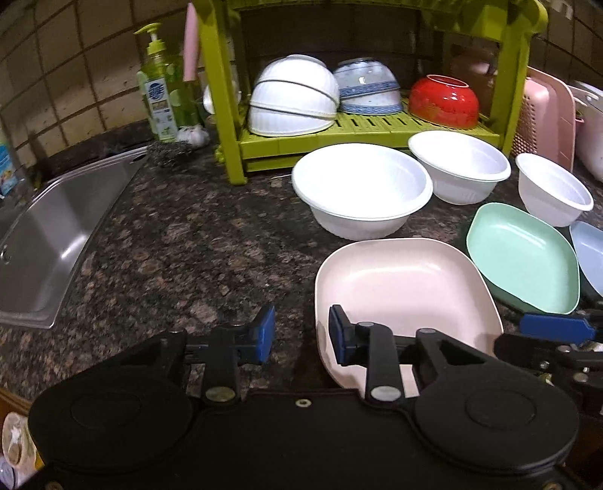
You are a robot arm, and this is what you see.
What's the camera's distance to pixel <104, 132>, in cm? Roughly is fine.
52 centimeters
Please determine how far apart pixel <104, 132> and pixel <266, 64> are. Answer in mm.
424 millimeters
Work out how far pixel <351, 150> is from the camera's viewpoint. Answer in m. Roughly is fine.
0.28 meters
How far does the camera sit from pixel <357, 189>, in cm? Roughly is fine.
28 centimeters
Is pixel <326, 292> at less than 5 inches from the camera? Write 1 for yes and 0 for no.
0
